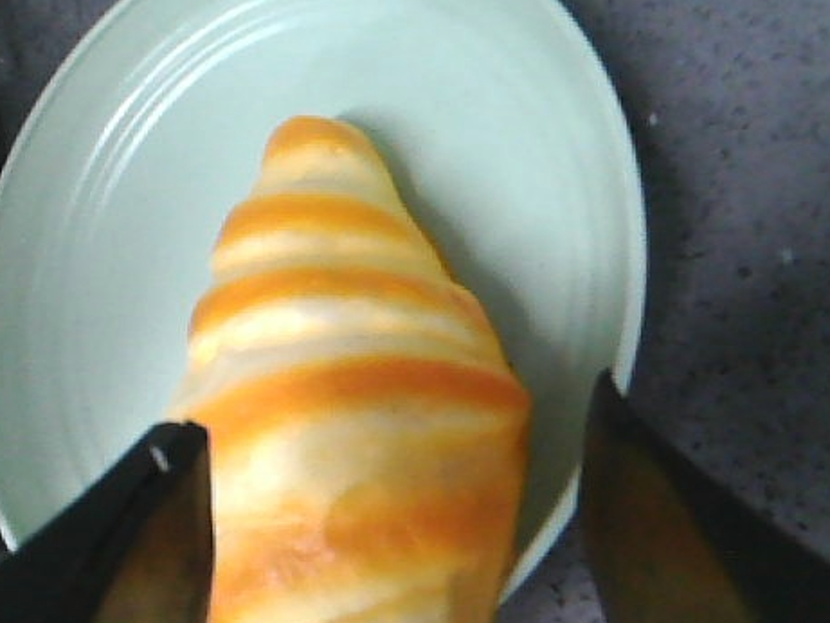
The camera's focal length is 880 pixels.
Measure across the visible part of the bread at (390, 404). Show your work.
Real size ~ 7.0 cm
Edge pixels: (173, 404), (528, 404)
Size in the image = 528 - 173 = 355 px
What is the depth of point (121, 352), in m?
0.26
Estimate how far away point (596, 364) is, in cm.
18.4
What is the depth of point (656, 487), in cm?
9.0
